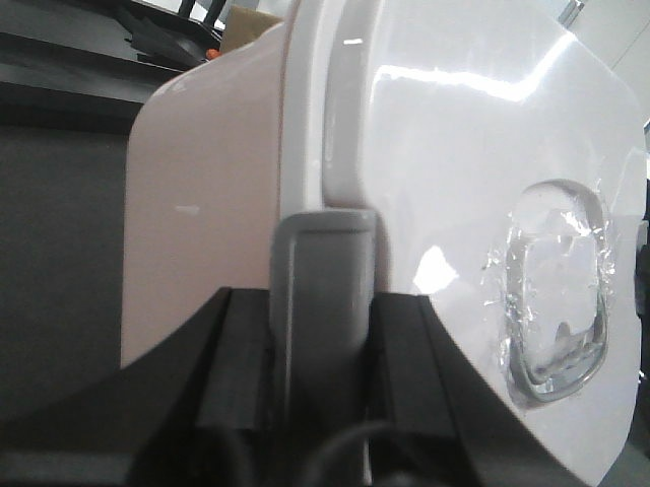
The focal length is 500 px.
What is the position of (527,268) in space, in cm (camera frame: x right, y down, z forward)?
(7.8, 1.7, 18.5)

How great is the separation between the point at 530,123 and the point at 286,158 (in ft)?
0.35

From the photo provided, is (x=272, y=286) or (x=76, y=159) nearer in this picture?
(x=272, y=286)

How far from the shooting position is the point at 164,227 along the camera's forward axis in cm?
15.8

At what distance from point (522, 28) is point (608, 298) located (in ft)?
0.47

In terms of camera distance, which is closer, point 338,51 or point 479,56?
point 338,51

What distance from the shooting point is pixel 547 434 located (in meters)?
0.20

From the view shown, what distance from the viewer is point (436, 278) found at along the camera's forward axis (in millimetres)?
140

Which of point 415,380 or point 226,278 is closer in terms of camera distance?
point 415,380

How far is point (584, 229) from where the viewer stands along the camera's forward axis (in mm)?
222

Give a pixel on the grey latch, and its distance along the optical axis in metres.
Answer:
(323, 255), 0.102 metres

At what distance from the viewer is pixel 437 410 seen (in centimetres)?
7.2

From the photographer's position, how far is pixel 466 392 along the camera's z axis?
7.6 cm

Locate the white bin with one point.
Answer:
[204, 203]

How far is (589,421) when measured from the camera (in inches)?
8.88

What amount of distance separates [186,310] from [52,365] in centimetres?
39.2

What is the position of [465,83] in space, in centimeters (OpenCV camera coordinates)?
(4.4, -4.0, 14.6)

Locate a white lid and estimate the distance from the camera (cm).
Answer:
(457,152), 14.3 cm

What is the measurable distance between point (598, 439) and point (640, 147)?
146mm

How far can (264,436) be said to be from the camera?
0.273 ft
